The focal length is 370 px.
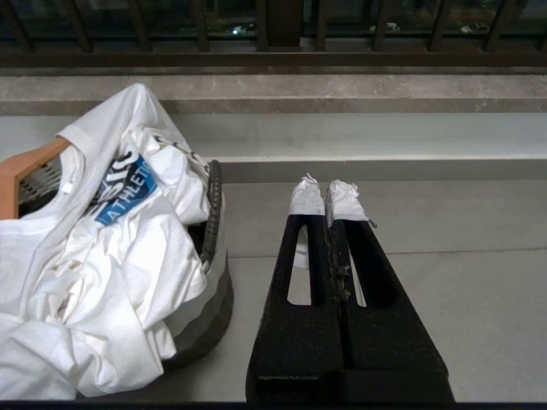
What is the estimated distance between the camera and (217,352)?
721 mm

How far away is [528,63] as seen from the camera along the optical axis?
0.784m

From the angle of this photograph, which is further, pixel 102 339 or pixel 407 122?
pixel 407 122

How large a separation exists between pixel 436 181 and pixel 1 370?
3.182 feet

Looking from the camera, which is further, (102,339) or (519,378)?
(519,378)

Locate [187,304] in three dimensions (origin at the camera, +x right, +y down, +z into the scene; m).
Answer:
(-0.106, 0.125, 0.461)

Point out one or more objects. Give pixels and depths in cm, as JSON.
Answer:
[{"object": "garment", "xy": [96, 268], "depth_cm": 45.0}]

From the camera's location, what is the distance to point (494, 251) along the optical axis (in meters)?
0.837

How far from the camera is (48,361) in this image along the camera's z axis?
0.371 meters

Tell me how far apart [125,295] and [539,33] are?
0.979 meters

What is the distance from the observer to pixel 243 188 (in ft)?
3.258

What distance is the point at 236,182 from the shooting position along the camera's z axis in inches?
39.69

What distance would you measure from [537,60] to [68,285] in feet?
3.222

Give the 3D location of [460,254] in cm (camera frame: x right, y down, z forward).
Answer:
(43.8, 11.8, 83.4)

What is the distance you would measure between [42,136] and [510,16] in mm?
1072

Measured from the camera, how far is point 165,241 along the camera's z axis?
0.433 metres

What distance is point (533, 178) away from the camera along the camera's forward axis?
0.969 metres

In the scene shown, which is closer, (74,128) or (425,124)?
(74,128)
